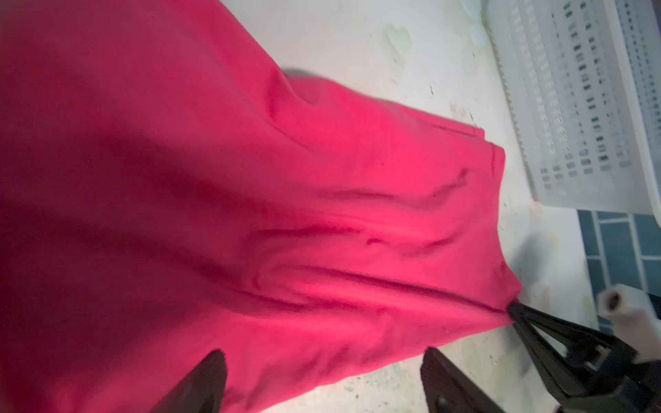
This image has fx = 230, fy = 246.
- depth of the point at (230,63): 13.8 centimeters
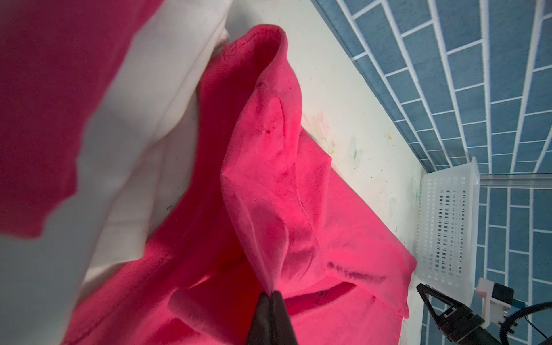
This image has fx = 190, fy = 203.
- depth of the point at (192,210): 13.7 centimeters
